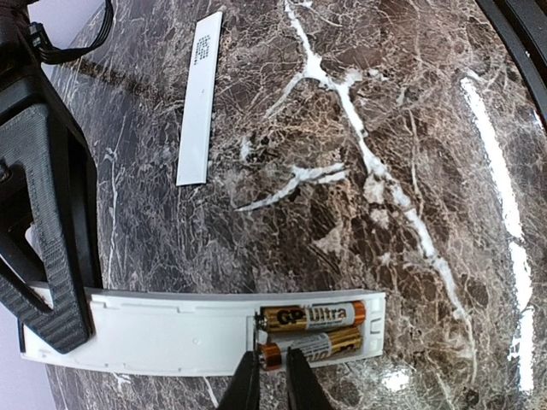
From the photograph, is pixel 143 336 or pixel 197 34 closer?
pixel 143 336

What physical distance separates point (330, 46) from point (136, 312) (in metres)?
0.17

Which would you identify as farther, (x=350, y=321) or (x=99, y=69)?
(x=99, y=69)

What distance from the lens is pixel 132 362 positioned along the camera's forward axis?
3.34 inches

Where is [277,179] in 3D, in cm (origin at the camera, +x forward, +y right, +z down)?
(16.9, 0.6, -1.5)

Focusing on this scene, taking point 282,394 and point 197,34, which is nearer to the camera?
point 282,394

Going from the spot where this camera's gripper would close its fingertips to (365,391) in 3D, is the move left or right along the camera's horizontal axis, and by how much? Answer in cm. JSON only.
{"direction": "right", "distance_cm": 5.0}

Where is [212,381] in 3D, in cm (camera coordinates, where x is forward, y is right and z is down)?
(17.9, -3.8, 12.3)

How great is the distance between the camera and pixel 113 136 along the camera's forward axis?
282 mm

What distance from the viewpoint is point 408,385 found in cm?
11.6

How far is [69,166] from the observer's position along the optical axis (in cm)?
11.2

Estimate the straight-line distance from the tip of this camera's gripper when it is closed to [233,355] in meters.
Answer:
0.01

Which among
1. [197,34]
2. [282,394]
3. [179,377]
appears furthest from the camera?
[197,34]

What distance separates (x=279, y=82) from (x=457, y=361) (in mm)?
188

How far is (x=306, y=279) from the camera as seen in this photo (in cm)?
15.3

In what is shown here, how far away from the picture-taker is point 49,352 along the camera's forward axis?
2.99 inches

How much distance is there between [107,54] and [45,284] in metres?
0.38

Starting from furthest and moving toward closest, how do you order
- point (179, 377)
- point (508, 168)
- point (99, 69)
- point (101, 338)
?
point (99, 69)
point (179, 377)
point (508, 168)
point (101, 338)

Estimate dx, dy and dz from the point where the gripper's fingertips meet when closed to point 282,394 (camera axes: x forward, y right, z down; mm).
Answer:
(59, 7, 59)

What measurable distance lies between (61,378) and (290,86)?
0.53m

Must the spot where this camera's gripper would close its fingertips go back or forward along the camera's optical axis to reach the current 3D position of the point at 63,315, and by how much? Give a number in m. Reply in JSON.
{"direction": "back", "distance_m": 0.017}

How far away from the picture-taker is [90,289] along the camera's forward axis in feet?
0.29

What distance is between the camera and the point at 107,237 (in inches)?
10.50

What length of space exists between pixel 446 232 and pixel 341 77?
0.334 feet

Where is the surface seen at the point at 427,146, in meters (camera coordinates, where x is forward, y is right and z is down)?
(0.126, 0.079, -0.029)

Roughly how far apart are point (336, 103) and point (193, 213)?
0.392 feet

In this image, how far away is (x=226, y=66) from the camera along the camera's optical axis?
203mm
